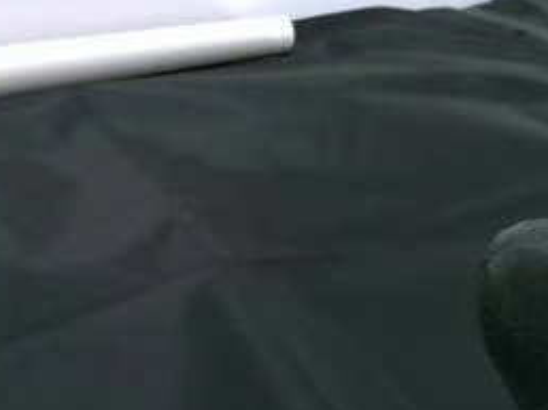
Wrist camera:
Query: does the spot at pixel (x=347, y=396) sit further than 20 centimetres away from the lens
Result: yes
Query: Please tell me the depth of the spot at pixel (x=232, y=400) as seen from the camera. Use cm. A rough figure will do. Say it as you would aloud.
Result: twenty-eight centimetres
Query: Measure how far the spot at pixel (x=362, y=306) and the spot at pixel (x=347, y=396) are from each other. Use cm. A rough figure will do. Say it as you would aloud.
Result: five centimetres
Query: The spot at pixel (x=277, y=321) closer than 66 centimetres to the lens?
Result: yes
